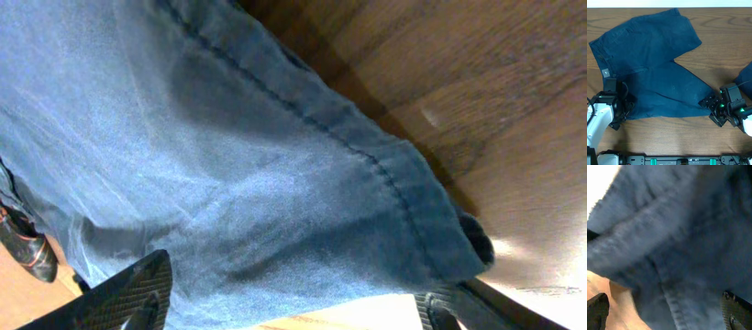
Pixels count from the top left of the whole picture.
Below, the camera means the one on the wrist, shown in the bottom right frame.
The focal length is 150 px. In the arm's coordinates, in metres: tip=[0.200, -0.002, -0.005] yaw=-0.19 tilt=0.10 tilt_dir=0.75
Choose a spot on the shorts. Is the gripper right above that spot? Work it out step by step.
Shorts: at (701, 243)
Spot straight below the gripper: (663, 291)
Gap right in the image: about 0.024 m
Gap up in the image: about 0.036 m
Image right, in the arm's axes = (cos(yaw), sin(yaw)) = (cos(-0.19), sin(-0.19)) = (0.982, -0.189)
Image up, in the arm's axes = (-sin(yaw), cos(yaw)) = (0.189, 0.982)
Move = gap right * image right + gap up * image up = 0.024 * (0.982, -0.189) + 0.036 * (0.189, 0.982) = (0.030, 0.031) m
Goal = tip + move = (0.200, -0.002) + (0.030, 0.031) = (0.230, 0.029) m
Length of the move = sqrt(0.030^2 + 0.031^2) = 0.043 m
Lined up (within 0.02 m)? 0.043 >= 0.02, so no
